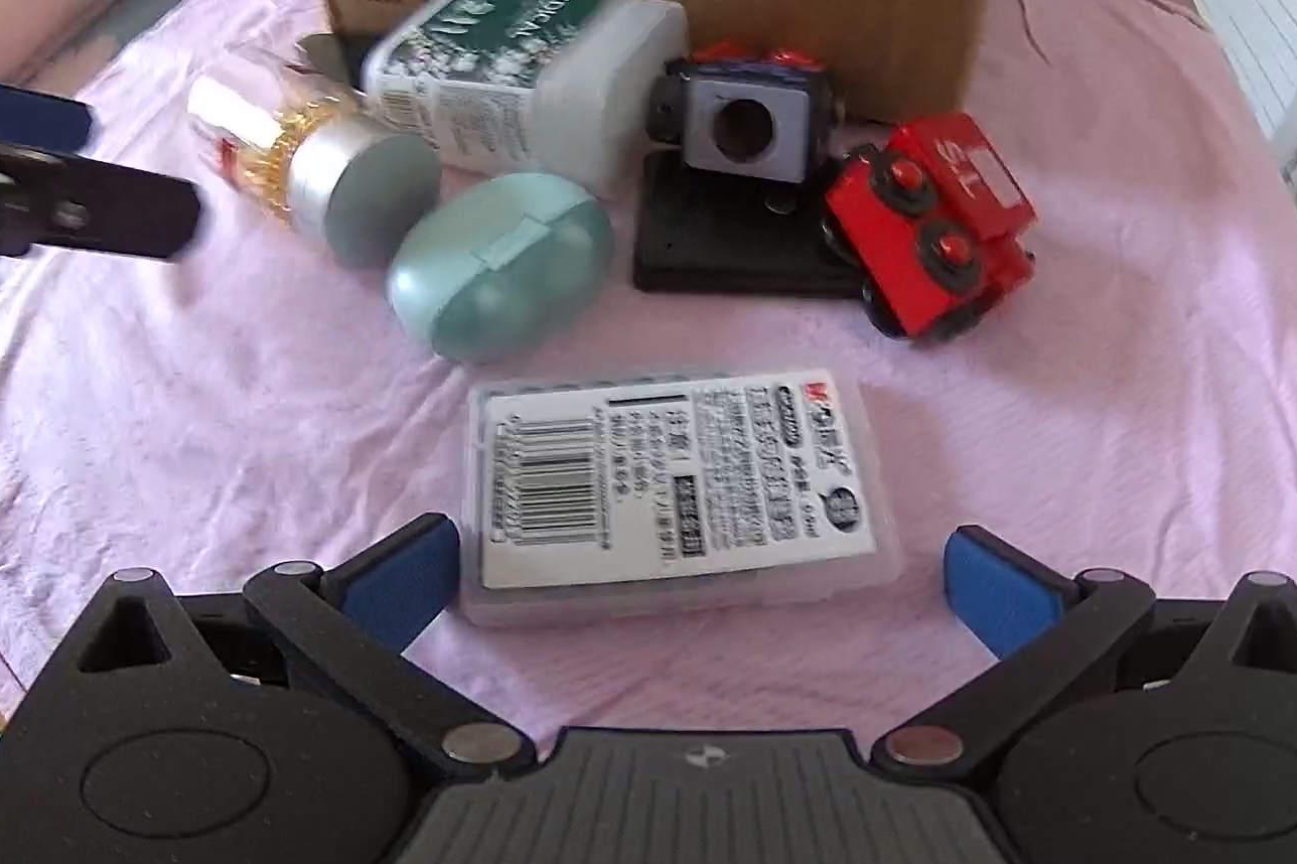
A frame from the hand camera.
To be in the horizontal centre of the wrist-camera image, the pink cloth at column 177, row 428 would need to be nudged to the right.
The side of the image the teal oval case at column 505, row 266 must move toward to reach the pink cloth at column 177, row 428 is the left.
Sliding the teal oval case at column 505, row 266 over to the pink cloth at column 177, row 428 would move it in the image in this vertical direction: down.
